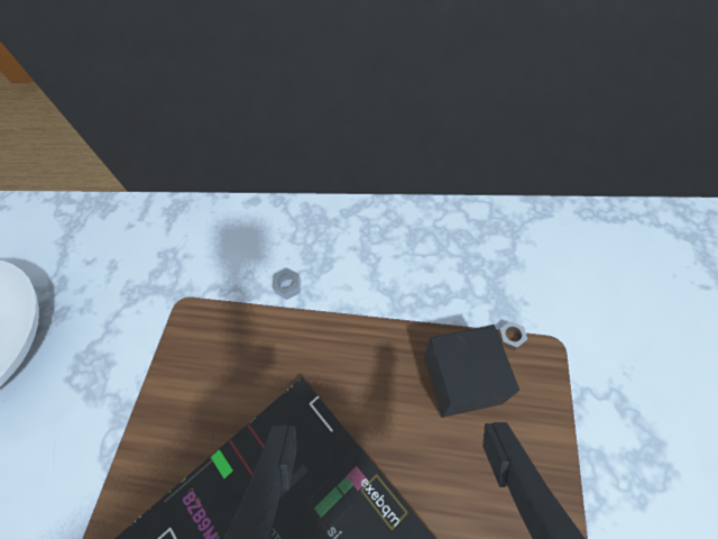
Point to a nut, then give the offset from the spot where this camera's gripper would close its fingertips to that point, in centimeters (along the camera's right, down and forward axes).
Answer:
(515,329), offset (9.6, -1.8, 13.3)

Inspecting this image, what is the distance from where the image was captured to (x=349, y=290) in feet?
1.00

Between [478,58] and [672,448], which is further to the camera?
[478,58]

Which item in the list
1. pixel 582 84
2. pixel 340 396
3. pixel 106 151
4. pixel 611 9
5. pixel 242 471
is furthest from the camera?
pixel 106 151

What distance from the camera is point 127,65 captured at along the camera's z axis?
1.616 ft

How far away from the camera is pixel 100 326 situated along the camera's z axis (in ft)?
0.99

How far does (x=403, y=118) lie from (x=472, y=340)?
1.261 feet

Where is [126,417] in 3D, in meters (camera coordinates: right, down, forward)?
(-0.154, 0.098, 0.268)

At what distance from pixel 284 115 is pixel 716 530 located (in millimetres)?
559

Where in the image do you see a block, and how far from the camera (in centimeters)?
(469,371), 23.0 centimeters

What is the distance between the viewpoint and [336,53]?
463 millimetres

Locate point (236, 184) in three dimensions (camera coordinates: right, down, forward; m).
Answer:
(-0.205, -0.141, 0.675)

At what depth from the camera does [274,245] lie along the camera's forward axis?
0.33m

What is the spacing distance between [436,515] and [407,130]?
0.46 m

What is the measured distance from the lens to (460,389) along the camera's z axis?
22.5 centimetres

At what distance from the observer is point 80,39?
467mm

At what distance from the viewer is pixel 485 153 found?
582mm

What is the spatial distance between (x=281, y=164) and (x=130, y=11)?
255 mm
